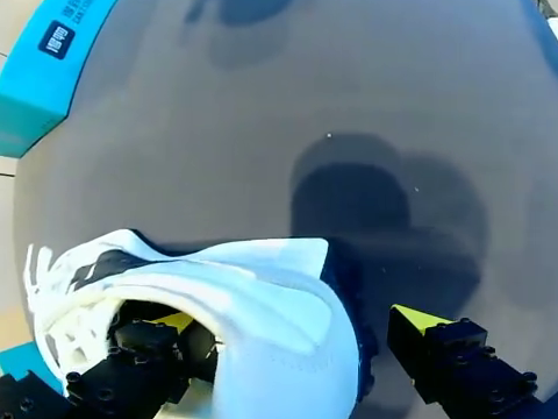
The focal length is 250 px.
The spot at x=366, y=335 — depth?
13.4 cm

The spot at x=181, y=178 — depth?
16.9 cm

The spot at x=476, y=302 — depth?
11.6 cm

The spot at x=331, y=182 — depth?
14.4 cm

The spot at x=424, y=89 — depth?
13.1 cm

The spot at x=386, y=348 — depth?
13.0 cm

How far back from the lens is the spot at x=419, y=180?
13.1 cm

How far is the spot at x=424, y=89 from the spot at x=181, y=178?
18.2 cm

